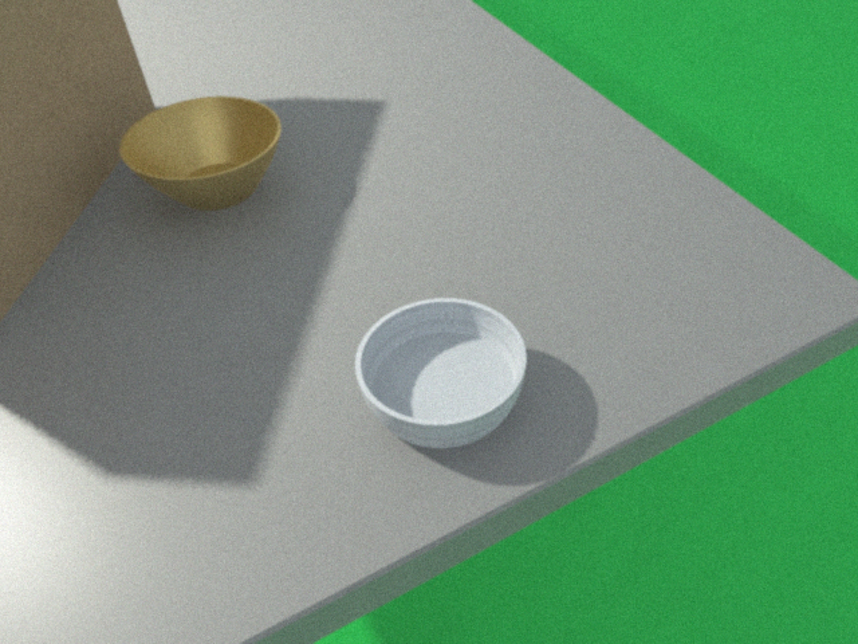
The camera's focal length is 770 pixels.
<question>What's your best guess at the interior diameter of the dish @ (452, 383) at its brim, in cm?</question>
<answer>8 cm</answer>
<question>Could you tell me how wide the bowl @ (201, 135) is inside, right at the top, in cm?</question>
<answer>10 cm</answer>
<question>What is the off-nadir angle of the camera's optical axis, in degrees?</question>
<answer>45 degrees</answer>
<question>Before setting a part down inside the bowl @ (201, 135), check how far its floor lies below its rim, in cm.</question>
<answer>4 cm</answer>
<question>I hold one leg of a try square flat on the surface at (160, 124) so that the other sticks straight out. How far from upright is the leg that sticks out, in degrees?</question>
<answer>66 degrees</answer>
